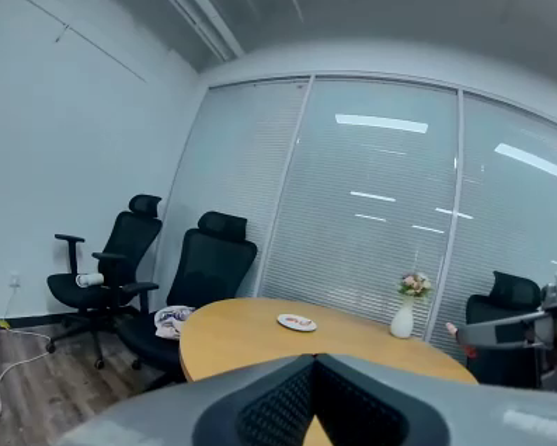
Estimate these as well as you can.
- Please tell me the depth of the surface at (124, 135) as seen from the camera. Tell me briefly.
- From the lens, the surface at (124, 135) is about 1531mm away.
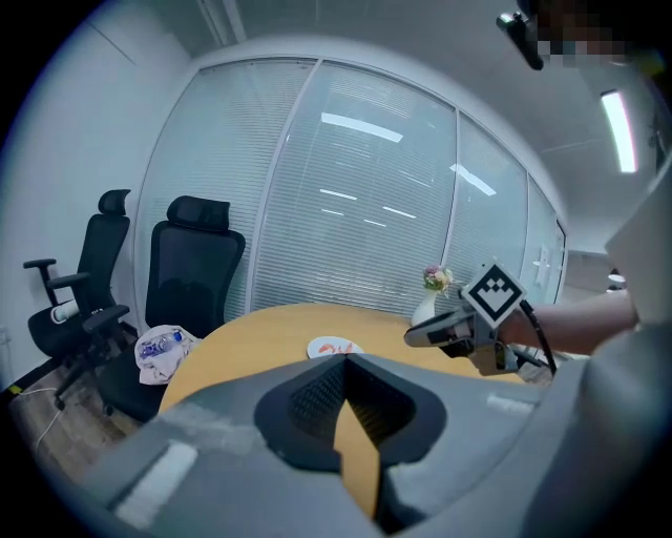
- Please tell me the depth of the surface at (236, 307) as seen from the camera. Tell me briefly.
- From the lens, the surface at (236, 307) is about 786mm away.
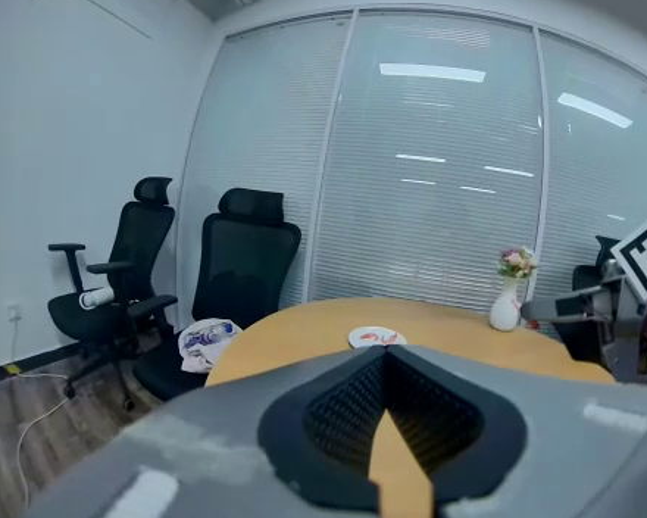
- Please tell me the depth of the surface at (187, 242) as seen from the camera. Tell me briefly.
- From the lens, the surface at (187, 242) is about 1481mm away.
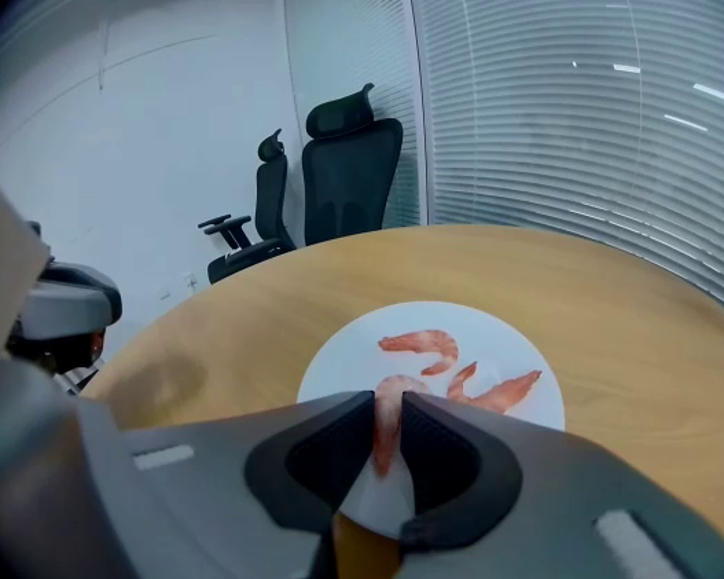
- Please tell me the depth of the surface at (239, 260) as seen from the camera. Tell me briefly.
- From the lens, the surface at (239, 260) is about 769mm away.
